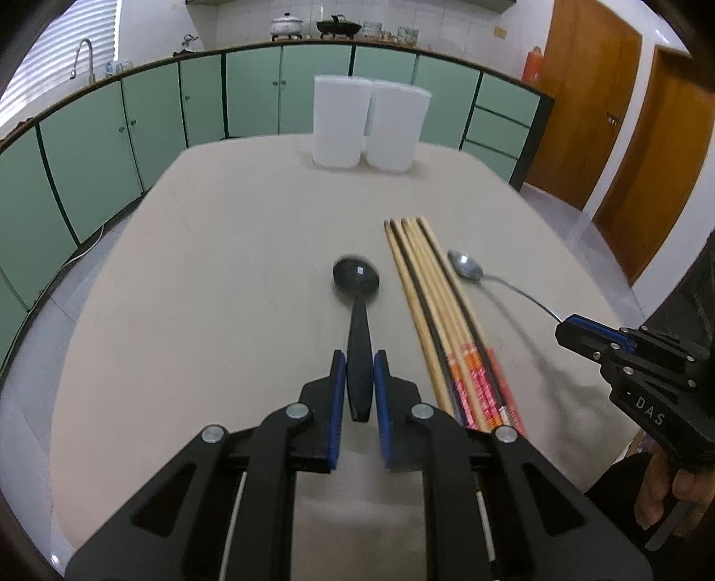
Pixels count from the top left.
the spot at pixel (442, 348) further from lens than the spot at pixel (515, 137) Answer: no
Point to the beige table. Answer: (215, 268)
For the log: distance between the spot at pixel (318, 177) and the black spoon near (356, 279) in cm? Tell me briefly. Answer: My estimate is 19.0 centimeters.
Given the spot at pixel (138, 359) and the spot at pixel (203, 110), return the one farther from the camera. Tell me briefly. Answer: Probably the spot at pixel (203, 110).
